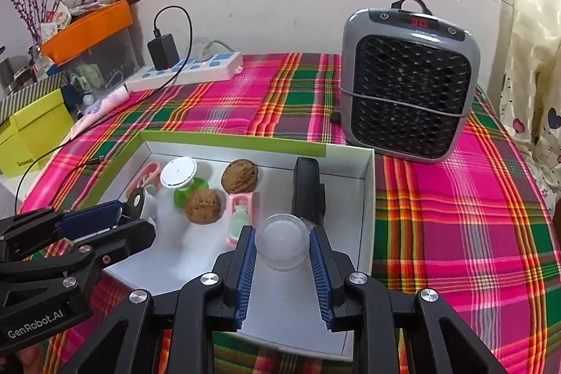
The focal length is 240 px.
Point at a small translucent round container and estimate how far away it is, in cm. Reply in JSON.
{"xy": [281, 239], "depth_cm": 11.4}
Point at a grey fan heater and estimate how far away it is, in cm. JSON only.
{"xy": [410, 67], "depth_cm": 14.3}
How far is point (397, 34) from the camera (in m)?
0.132
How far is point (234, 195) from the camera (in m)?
0.176
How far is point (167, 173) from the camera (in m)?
0.183
